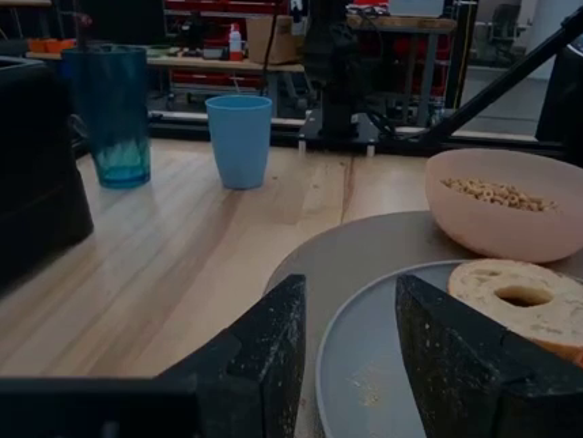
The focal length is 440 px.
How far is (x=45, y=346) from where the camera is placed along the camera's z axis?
299 millimetres

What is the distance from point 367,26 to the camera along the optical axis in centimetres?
217.3

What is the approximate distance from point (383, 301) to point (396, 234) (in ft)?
0.43

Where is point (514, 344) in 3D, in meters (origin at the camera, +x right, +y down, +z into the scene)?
(0.036, 0.020, 0.068)

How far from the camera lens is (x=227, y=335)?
0.242ft

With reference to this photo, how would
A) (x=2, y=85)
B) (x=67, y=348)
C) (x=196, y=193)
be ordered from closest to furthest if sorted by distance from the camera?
(x=67, y=348) < (x=2, y=85) < (x=196, y=193)

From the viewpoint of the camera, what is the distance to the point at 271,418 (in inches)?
2.57

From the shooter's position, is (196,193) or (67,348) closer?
(67,348)

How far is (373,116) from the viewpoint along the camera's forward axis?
701 mm

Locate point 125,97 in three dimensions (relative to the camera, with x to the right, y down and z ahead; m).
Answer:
(-0.186, -0.137, 0.509)

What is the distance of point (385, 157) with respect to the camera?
2.220 ft

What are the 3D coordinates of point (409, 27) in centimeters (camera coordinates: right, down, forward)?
(58.6, -94.3, 214.0)

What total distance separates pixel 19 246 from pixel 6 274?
0.91 inches

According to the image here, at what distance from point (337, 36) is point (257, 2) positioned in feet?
10.52

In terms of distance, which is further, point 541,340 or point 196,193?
point 196,193

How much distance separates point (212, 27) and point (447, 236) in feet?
9.59

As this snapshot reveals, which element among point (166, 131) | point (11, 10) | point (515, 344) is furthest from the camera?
point (11, 10)

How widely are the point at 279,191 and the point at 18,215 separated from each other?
0.907 ft

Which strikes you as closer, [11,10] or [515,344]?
[515,344]

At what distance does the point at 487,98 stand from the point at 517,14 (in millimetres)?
5176

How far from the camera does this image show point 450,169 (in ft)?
1.53

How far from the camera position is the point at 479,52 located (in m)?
5.05

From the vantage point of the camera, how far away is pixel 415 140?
67.6 cm
